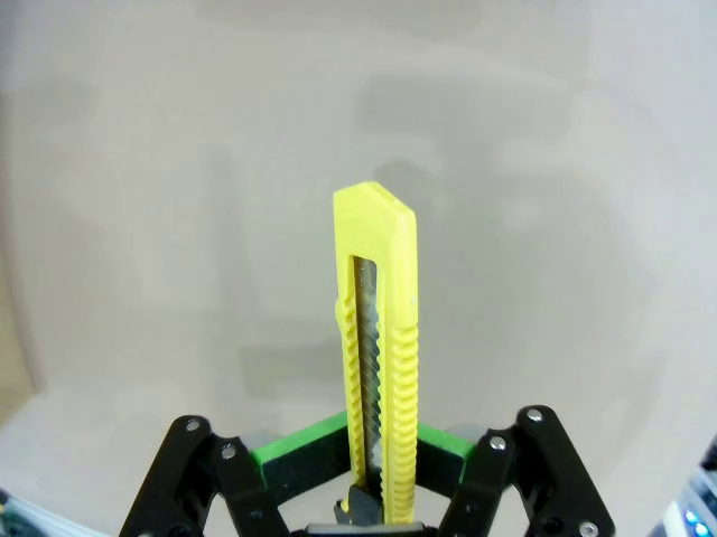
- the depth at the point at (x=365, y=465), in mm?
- about 121 millimetres
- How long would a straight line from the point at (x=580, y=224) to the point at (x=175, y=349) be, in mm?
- about 185 millimetres
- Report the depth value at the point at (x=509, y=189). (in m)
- about 0.147 metres
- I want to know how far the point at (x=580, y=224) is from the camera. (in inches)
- about 5.9 inches
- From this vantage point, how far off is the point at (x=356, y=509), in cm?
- about 12.2 centimetres
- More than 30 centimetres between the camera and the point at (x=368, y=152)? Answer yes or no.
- no
